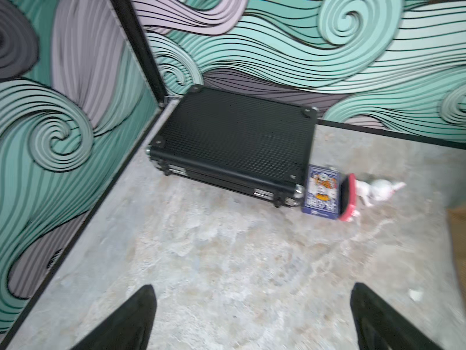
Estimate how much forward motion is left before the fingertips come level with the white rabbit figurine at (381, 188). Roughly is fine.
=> 9in more.
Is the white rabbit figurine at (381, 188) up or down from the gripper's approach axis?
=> The gripper should go down.
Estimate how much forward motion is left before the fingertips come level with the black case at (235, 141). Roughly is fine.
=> 12in more.
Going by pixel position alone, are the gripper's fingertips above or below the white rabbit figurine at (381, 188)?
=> In the picture, the gripper's fingertips are below the white rabbit figurine at (381, 188).
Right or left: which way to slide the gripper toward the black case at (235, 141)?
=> Should be left.
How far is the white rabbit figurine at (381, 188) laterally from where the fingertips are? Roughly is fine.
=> 9in right or so.
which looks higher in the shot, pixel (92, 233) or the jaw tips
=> Pixel (92, 233) is higher in the shot.
